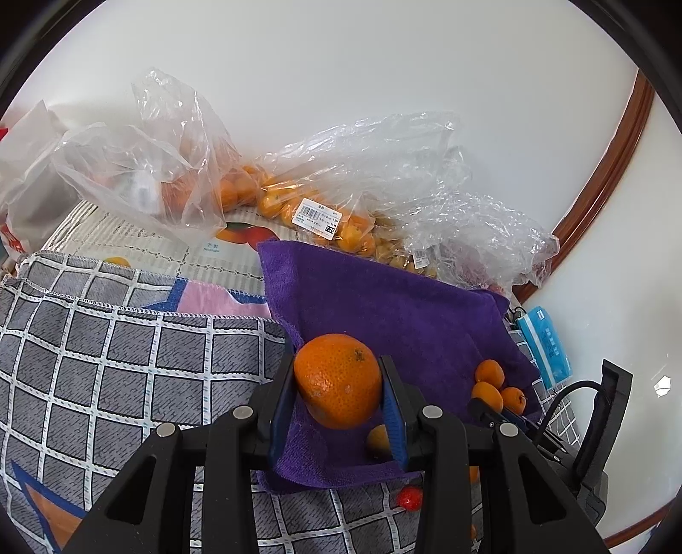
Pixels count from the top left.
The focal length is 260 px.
From where the picture was taken, the purple towel near (384,307) is about 0.289 m away.
Relative to the point at (456,322), the point at (502,177) is further back by 0.068 m.
The camera is separated from the point at (213,480) by 0.046 m.
From where the picture was taken, the red fruit near (410,497) is about 0.143 m away.
